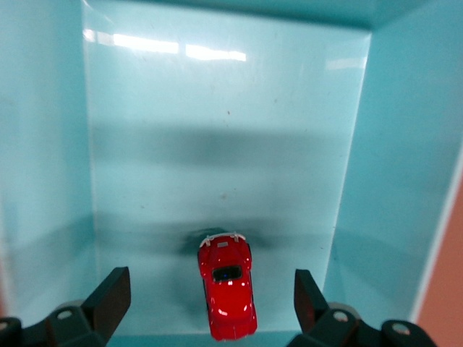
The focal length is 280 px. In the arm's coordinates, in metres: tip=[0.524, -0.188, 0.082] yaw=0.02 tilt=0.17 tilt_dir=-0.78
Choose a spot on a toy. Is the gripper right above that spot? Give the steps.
Toy: at (224, 253)
Spot straight below the gripper: (208, 219)
Error right in the image ≈ 0.013 m
Error up in the image ≈ -0.020 m
Image right, in the arm's axes = (cos(yaw), sin(yaw)) = (cos(0.02), sin(0.02)) = (1.000, 0.020)
Image up, in the arm's axes = (-sin(yaw), cos(yaw)) = (-0.020, 1.000)
Move = error right * image right + error up * image up = 0.013 * (1.000, 0.020) + (-0.020) * (-0.020, 1.000) = (0.013, -0.020) m
Target = tip + move = (0.524, -0.188) + (0.013, -0.020) = (0.537, -0.208) m
Distance to move = sqrt(0.013^2 + (-0.020)^2) = 0.024 m
Lined up (within 0.02 m)? 0.024 >= 0.02, so no
